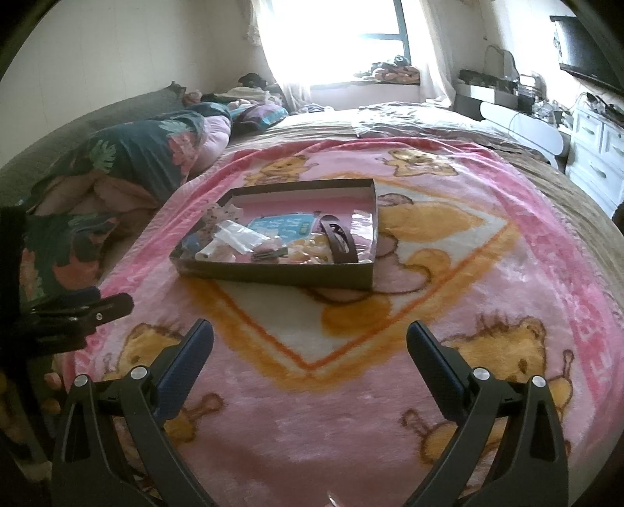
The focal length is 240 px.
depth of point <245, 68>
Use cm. about 210.4 centimeters
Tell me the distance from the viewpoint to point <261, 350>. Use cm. about 22.2 centimeters
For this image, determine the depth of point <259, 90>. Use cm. about 201.3 centimeters
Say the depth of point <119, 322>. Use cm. about 28.3 centimeters
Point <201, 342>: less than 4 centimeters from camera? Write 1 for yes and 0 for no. 0
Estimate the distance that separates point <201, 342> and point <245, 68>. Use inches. about 121.7 inches
